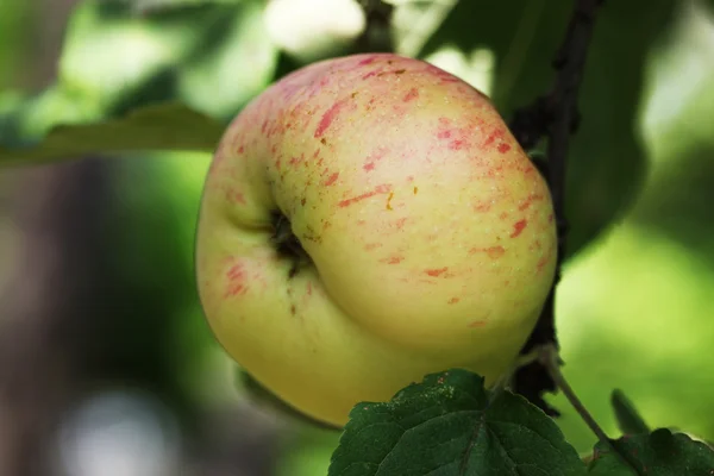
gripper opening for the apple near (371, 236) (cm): 6.9
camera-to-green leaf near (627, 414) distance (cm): 32.6
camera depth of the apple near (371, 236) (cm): 26.7
